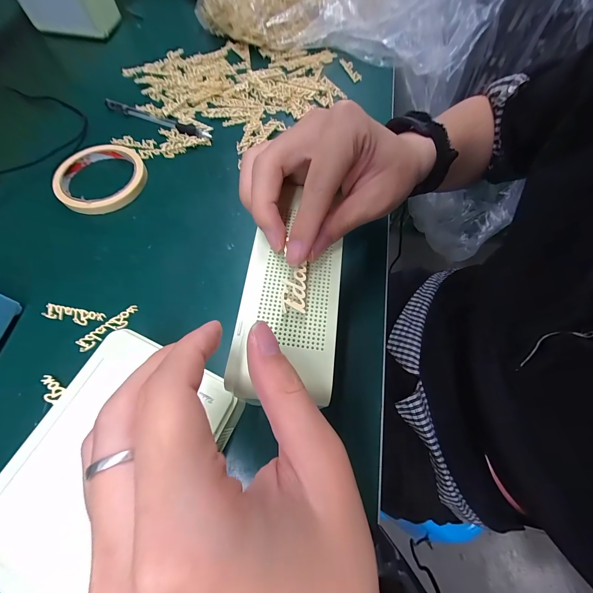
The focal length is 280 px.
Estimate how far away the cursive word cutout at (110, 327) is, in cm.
25.4
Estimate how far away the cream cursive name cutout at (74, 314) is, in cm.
25.9
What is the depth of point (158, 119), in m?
0.354
